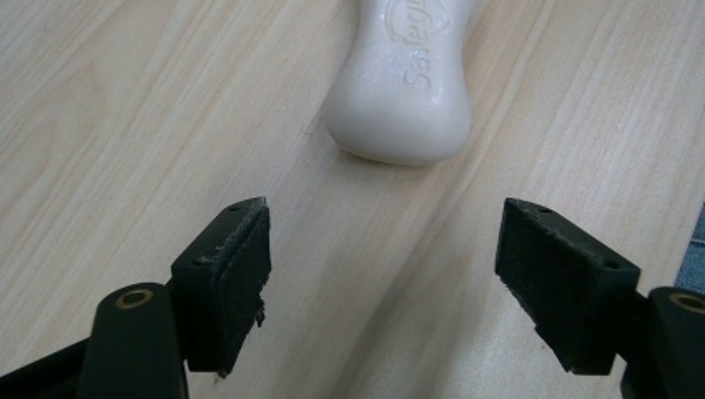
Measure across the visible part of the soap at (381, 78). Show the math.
Actual size ≈ 4.5 cm
Edge pixels: (336, 76), (466, 84)
Size in pixels = √((466 − 336)² + (84 − 76)²) = 130 px
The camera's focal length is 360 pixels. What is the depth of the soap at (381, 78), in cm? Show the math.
Distance = focal length × actual size ÷ size in pixels = 360 × 4.5 ÷ 130 = 12.5 cm
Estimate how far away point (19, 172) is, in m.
0.156
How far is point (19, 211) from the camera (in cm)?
15.2
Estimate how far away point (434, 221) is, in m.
0.139
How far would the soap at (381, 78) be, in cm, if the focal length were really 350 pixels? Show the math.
Distance = focal length × actual size ÷ size in pixels = 350 × 4.5 ÷ 130 = 12.1 cm
